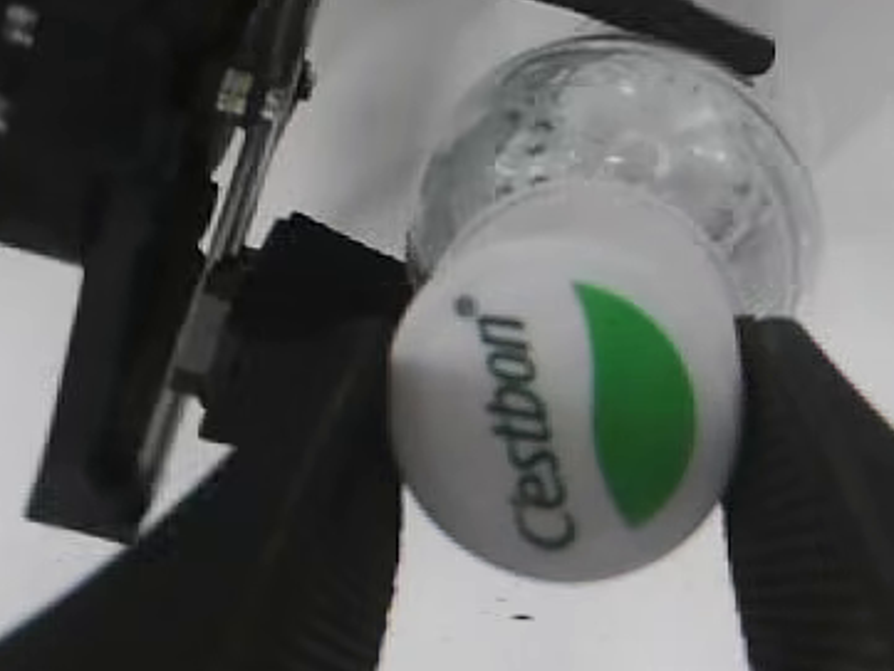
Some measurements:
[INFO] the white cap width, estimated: 3.0 cm
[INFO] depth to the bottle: 11.4 cm
